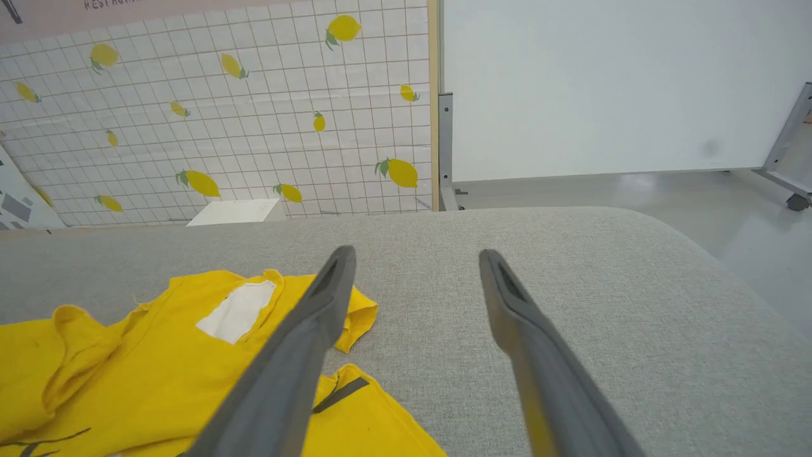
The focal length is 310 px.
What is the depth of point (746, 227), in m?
0.861
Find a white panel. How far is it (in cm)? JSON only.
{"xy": [603, 88], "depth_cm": 89.9}
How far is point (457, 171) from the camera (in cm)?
105.6
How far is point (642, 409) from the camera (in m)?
0.196
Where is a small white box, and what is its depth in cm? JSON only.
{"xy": [234, 211], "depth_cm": 87.7}
